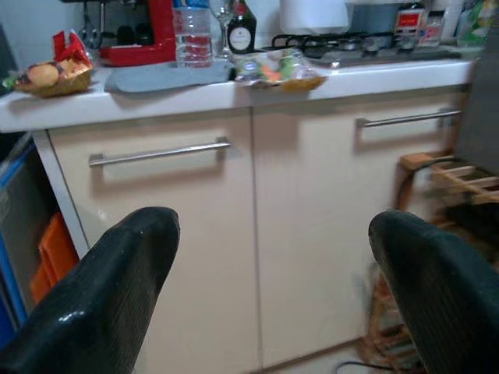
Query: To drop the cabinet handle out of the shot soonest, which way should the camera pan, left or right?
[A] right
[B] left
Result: [A] right
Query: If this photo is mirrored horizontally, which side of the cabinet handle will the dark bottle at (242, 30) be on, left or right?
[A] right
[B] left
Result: [B] left
